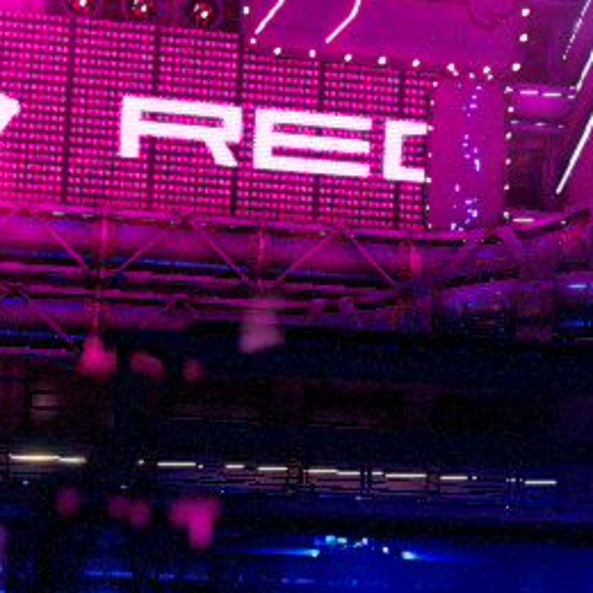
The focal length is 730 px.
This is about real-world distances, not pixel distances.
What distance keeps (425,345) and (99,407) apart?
2486 cm

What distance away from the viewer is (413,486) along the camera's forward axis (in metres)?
26.6

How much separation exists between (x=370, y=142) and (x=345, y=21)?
13.6 ft

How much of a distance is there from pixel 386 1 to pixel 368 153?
17.6ft

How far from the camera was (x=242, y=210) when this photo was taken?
25.8m

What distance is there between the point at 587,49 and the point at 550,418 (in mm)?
13364

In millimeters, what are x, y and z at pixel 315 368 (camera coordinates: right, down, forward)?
(28, 146, 1454)

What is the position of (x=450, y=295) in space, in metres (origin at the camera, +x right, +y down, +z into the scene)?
(3.60, 0.16, 19.73)

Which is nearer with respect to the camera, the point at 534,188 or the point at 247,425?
the point at 247,425

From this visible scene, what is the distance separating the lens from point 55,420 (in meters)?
24.5

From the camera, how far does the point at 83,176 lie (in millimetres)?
24374

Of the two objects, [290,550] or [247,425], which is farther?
[290,550]

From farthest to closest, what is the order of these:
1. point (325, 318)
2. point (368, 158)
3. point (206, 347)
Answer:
point (368, 158) > point (325, 318) > point (206, 347)

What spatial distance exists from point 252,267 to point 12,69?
10309mm

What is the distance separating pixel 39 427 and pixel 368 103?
16.0 m

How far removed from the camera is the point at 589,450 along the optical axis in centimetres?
165

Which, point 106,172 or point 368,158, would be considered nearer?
point 106,172

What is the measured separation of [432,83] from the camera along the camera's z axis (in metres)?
28.6

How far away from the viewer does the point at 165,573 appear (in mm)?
13316

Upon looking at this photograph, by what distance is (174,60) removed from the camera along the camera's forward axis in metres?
26.0

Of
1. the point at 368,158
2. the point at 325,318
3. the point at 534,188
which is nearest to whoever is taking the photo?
the point at 325,318

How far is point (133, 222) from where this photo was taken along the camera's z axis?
84.3 ft

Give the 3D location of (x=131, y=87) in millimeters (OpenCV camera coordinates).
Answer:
(-5747, -6840, 25436)
